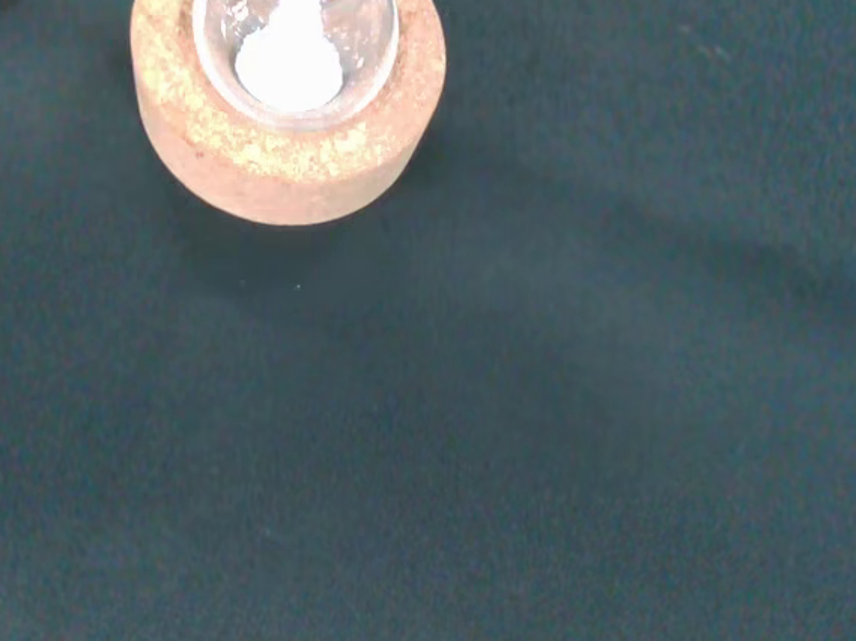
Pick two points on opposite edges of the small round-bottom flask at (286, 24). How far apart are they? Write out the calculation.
Real size ~ 4.9 cm
Endpoints: (193, 24), (397, 24)
Size in the image = 397 - 193 = 204 px
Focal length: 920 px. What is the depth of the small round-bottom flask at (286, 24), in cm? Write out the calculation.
Depth = focal length * real size / size in the image = 920 * 4.9 / 204 = 22.1 cm
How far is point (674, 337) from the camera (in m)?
0.261
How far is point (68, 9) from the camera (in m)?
0.253
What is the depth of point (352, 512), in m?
0.228
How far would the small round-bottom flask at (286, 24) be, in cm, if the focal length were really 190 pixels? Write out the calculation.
Depth = focal length * real size / size in the image = 190 * 4.9 / 204 = 4.6 cm
